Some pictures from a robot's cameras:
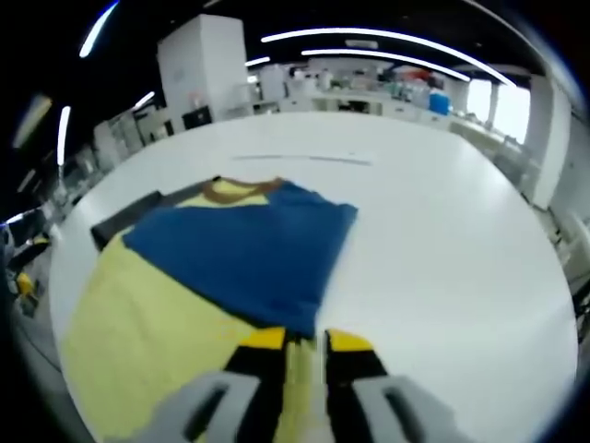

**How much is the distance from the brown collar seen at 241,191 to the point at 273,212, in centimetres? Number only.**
8.1

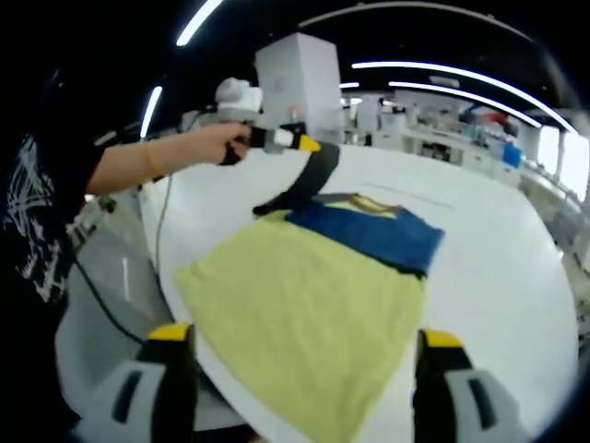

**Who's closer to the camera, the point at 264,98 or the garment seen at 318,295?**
garment seen at 318,295

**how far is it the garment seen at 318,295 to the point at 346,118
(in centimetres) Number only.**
279.2

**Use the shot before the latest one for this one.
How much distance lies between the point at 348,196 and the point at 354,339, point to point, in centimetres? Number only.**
18.8

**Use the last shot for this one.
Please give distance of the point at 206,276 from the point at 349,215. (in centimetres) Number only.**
29.6

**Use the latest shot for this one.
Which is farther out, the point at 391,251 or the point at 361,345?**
point at 391,251

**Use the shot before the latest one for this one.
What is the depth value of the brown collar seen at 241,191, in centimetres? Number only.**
26.0

